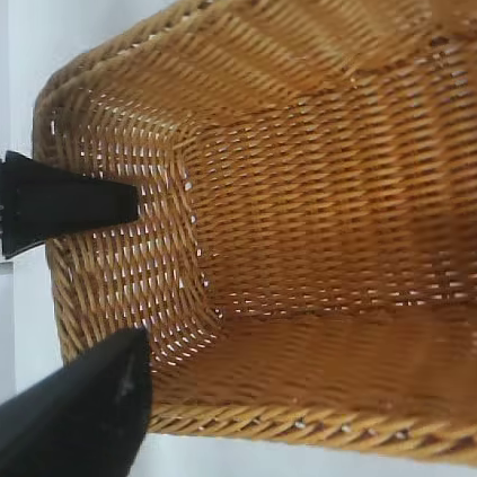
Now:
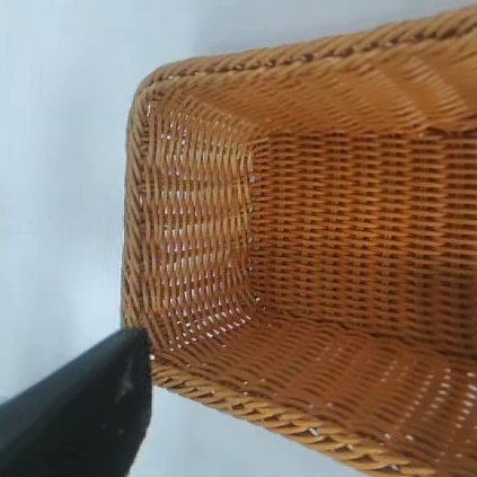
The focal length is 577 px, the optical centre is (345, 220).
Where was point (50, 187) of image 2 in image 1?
hidden
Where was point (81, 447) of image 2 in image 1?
on the gripper
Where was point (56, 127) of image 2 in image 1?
hidden
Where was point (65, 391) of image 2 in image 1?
on the gripper
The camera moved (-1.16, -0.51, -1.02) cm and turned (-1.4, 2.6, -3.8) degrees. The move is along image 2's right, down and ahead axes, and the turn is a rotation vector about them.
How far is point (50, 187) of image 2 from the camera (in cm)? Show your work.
Same point in image 1: hidden, so can't triangulate
Estimated depth ~ 56.0 cm
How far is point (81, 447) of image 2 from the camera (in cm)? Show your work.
Same point in image 1: it moves with the camera, so can't triangulate
Estimated depth ~ 9.2 cm
